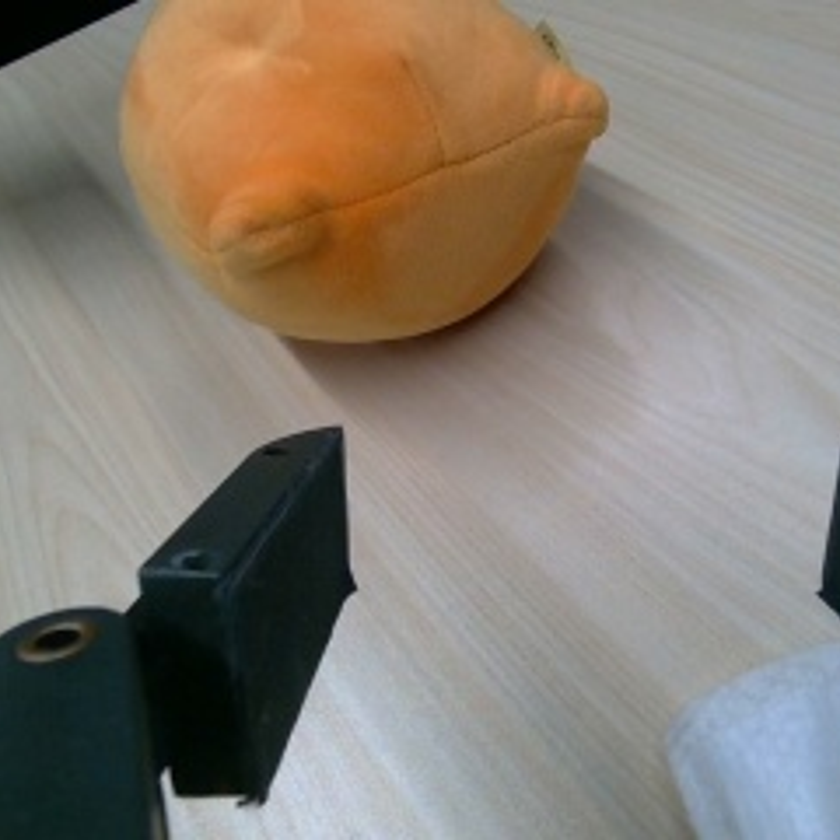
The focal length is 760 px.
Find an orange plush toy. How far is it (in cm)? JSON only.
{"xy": [362, 131], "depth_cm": 18.0}
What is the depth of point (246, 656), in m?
0.067
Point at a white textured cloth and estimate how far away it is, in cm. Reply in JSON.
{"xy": [806, 761], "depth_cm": 13.9}
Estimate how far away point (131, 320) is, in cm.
28.8
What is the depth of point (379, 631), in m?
0.188
